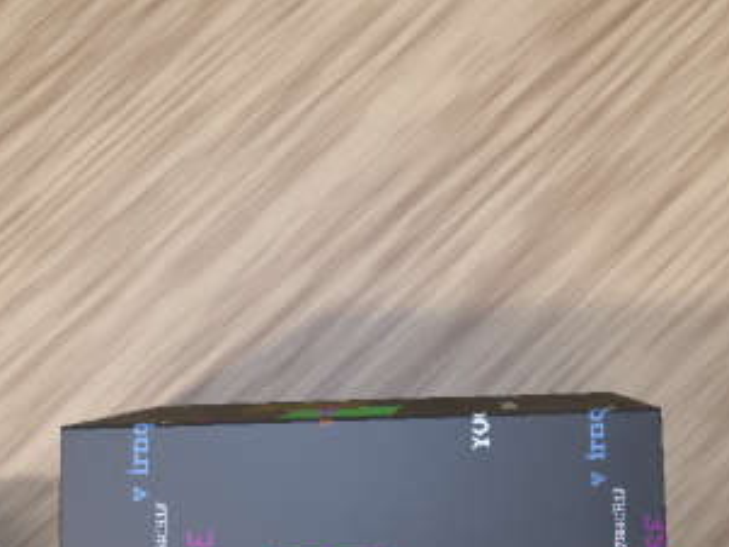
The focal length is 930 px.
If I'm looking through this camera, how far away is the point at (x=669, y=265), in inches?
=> about 11.5 inches
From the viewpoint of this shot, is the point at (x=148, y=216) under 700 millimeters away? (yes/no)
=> yes
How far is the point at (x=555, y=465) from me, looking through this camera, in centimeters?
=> about 21.8 centimeters
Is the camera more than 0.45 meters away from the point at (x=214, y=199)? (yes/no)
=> no
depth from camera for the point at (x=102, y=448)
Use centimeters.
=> about 23.0 centimeters
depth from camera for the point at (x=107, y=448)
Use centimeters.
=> about 23.0 centimeters
